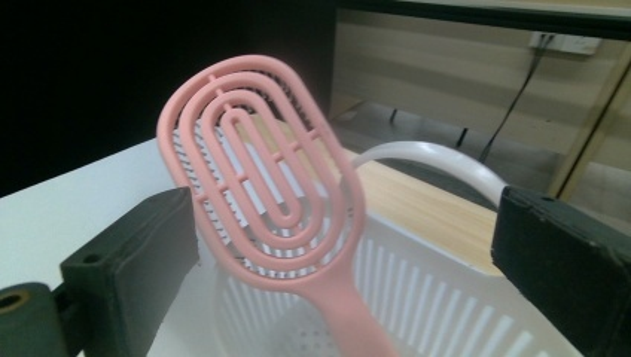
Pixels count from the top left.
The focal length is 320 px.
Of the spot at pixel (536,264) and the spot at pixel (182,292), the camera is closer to the spot at pixel (536,264).
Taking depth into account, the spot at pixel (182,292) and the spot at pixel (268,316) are 0.068 metres apart.
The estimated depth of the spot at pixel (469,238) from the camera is 0.297 metres.
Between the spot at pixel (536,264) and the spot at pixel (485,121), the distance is 1.340 metres.
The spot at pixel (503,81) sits 1.133 metres from the camera.
